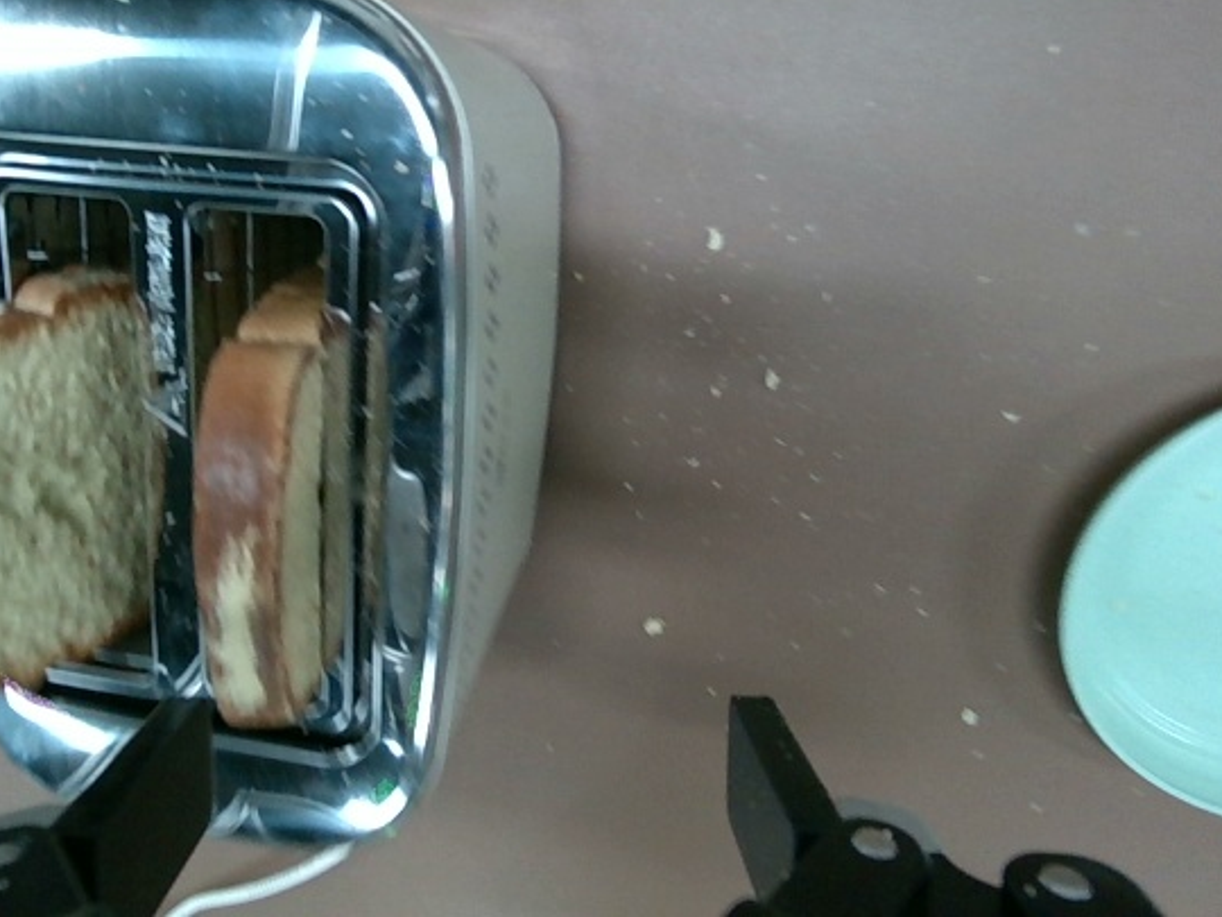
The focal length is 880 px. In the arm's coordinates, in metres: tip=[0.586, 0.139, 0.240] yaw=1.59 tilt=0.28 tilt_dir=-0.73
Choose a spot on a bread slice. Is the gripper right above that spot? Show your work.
Bread slice: pixel (19, 447)
Where the gripper would land: (606, 369)
Offset right in the image ≈ -0.123 m
Offset up in the image ≈ 0.032 m, ignoring height (the point only appears below the landing spot because of the viewpoint)
Image right, in the arm's axes = (cos(yaw), sin(yaw)) = (cos(1.59), sin(1.59)) = (-0.019, 1.000)
Image up, in the arm's axes = (-sin(yaw), cos(yaw)) = (-1.000, -0.019)
Move = offset right * image right + offset up * image up = -0.123 * (-0.019, 1.000) + 0.032 * (-1.000, -0.019) = (-0.030, -0.124) m
Target = tip + move = (0.586, 0.139) + (-0.030, -0.124) = (0.556, 0.015) m
Length of the move = sqrt((-0.030)^2 + (-0.124)^2) = 0.128 m
Lined up (within 0.02 m)? 0.128 >= 0.02, so no
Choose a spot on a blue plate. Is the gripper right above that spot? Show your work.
Blue plate: pixel (1150, 612)
Where the gripper would land: (606, 369)
Offset right in the image ≈ 0.234 m
Offset up in the image ≈ -0.100 m
Image right, in the arm's axes = (cos(yaw), sin(yaw)) = (cos(1.59), sin(1.59)) = (-0.019, 1.000)
Image up, in the arm's axes = (-sin(yaw), cos(yaw)) = (-1.000, -0.019)
Move = offset right * image right + offset up * image up = 0.234 * (-0.019, 1.000) + (-0.100) * (-1.000, -0.019) = (0.096, 0.236) m
Target = tip + move = (0.586, 0.139) + (0.096, 0.236) = (0.682, 0.375) m
Length of the move = sqrt(0.096^2 + 0.236^2) = 0.255 m
Lined up (within 0.02 m)? 0.255 >= 0.02, so no
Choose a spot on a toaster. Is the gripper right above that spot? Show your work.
Toaster: pixel (195, 123)
Where the gripper would land: (606, 369)
Offset right in the image ≈ -0.078 m
Offset up in the image ≈ 0.108 m
Image right, in the arm's axes = (cos(yaw), sin(yaw)) = (cos(1.59), sin(1.59)) = (-0.019, 1.000)
Image up, in the arm's axes = (-sin(yaw), cos(yaw)) = (-1.000, -0.019)
Move = offset right * image right + offset up * image up = -0.078 * (-0.019, 1.000) + 0.108 * (-1.000, -0.019) = (-0.107, -0.080) m
Target = tip + move = (0.586, 0.139) + (-0.107, -0.080) = (0.479, 0.059) m
Length of the move = sqrt((-0.107)^2 + (-0.080)^2) = 0.134 m
Lined up (within 0.02 m)? 0.134 >= 0.02, so no
